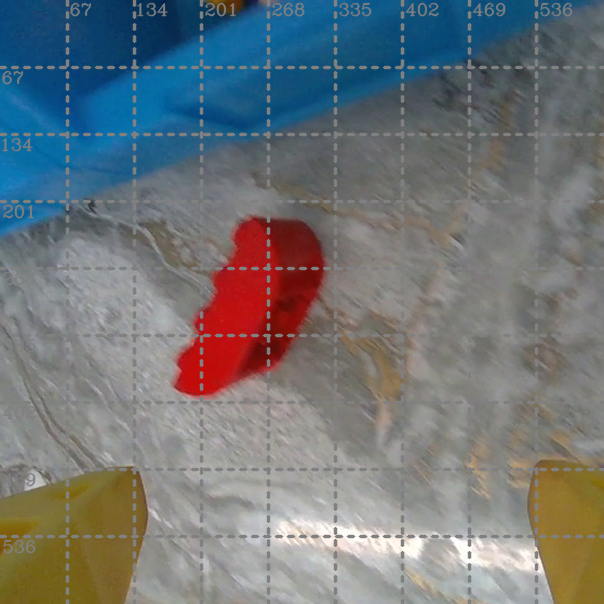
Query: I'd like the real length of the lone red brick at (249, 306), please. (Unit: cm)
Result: It measures roughly 6.1 cm.
